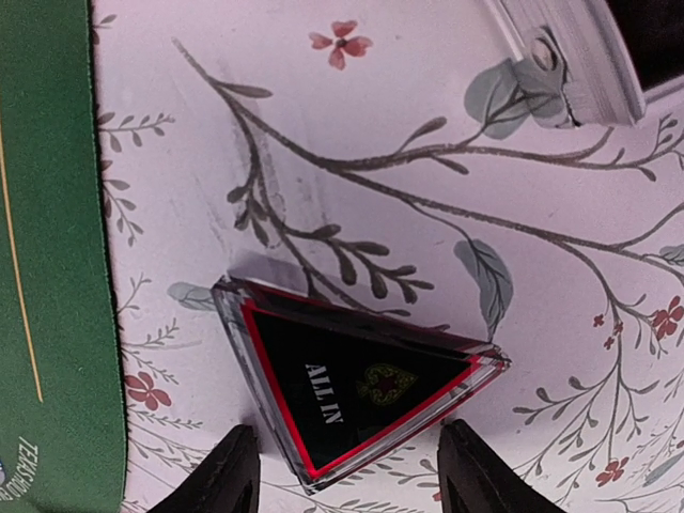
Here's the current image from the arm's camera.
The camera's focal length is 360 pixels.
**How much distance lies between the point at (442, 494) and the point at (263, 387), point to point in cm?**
Roughly 6.5 cm.

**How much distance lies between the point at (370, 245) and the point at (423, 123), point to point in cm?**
Roughly 2.8 cm.

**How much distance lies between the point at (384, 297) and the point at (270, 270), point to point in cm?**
Roughly 2.6 cm.

